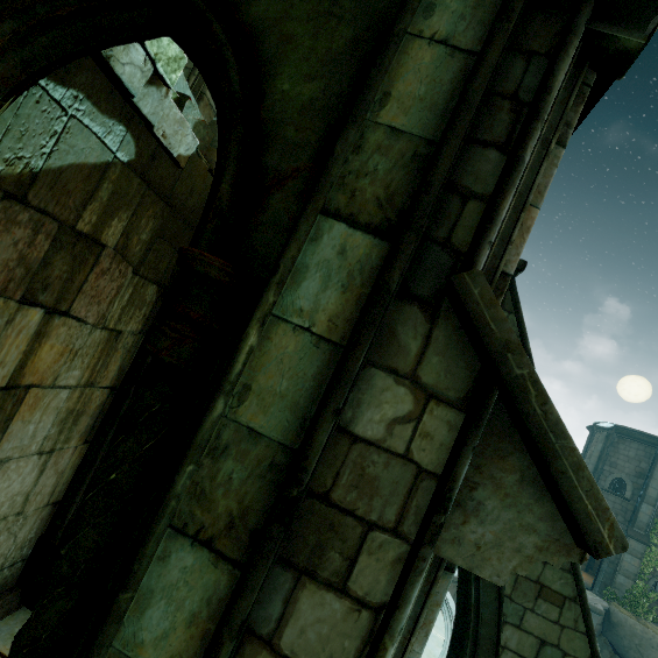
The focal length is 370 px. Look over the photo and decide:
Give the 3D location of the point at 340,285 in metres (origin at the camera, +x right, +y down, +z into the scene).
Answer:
(0.05, -0.18, 1.59)

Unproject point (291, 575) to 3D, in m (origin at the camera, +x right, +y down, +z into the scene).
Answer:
(-0.15, 0.99, 1.47)

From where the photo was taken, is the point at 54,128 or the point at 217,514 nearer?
the point at 217,514

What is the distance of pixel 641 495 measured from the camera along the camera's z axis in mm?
21278

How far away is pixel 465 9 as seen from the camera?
176 centimetres

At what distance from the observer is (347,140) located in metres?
1.68

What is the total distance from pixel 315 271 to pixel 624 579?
28.3m

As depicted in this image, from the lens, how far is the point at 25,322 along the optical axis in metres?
3.94

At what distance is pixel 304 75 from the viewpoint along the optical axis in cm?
185

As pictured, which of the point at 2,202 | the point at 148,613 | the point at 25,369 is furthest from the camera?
the point at 25,369

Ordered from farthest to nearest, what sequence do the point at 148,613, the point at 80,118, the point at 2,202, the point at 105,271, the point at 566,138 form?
the point at 105,271, the point at 80,118, the point at 2,202, the point at 566,138, the point at 148,613

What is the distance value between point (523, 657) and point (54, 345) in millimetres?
7006

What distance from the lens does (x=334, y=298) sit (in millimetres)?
1586

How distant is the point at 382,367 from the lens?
1573 mm

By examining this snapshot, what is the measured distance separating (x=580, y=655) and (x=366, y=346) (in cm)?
596

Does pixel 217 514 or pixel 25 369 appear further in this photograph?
pixel 25 369

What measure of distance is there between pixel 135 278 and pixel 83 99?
221 cm

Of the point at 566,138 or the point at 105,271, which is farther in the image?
the point at 105,271

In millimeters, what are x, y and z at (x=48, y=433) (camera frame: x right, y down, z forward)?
(-3652, 1373, 4851)

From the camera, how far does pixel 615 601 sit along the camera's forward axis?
19.8 m

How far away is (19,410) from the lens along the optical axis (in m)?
4.30

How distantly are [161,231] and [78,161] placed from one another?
1.55m

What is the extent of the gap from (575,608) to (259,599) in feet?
17.7
